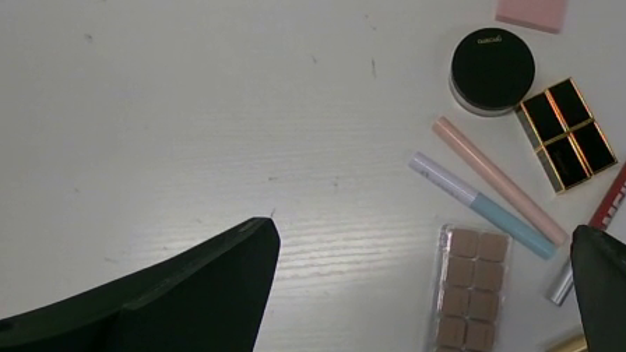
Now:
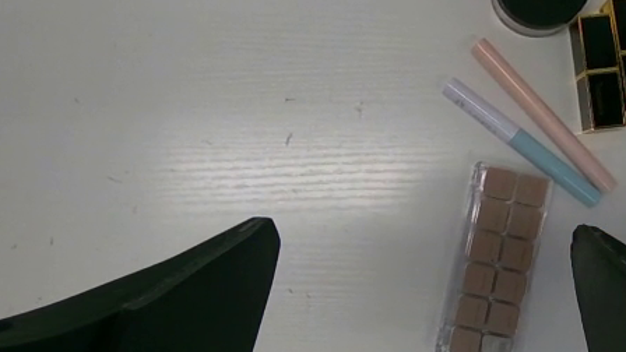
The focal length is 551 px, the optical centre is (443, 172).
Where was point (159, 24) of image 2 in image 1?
[154, 118]
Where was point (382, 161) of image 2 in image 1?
[357, 229]
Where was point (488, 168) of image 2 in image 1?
[453, 229]
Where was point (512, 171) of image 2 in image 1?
[474, 230]
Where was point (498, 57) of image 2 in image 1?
[456, 132]
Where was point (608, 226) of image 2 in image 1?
[564, 276]
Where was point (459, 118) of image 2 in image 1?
[424, 186]
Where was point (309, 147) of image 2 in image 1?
[291, 220]
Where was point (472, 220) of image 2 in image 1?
[442, 277]
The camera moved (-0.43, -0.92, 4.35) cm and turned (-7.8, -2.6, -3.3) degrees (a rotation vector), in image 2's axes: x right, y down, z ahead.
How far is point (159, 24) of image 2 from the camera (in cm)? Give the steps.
Same point in image 1: (154, 118)
Lens distortion: small
Without the rotation = (154, 118) rotated by (7.8, 2.6, 3.3) degrees = (184, 27)
Parallax in x = 184 − 159 = 25 px
Pixels from centre = 184 − 443 = -259 px
Depth = (focal length × move right − pixels from centre × move ahead) ÷ parallax = (551 × (-0.43) − (-259) × 4.35) ÷ 25 = (-236.93 − (-1126.65)) ÷ 25 = 889.72 ÷ 25 = 35.6 cm
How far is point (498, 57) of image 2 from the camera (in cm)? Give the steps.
Same point in image 1: (456, 132)
Lens distortion: small
Without the rotation = (456, 132) rotated by (7.8, 2.6, 3.3) degrees = (486, 57)
Parallax in x = 486 − 498 = -12 px
Pixels from centre = 486 − 443 = 43 px
Depth = (focal length × move right − pixels from centre × move ahead) ÷ parallax = (551 × (-0.43) − 43 × 4.35) ÷ (-12) = (-236.93 − 187.05) ÷ (-12) = -423.98 ÷ (-12) = 35.3 cm
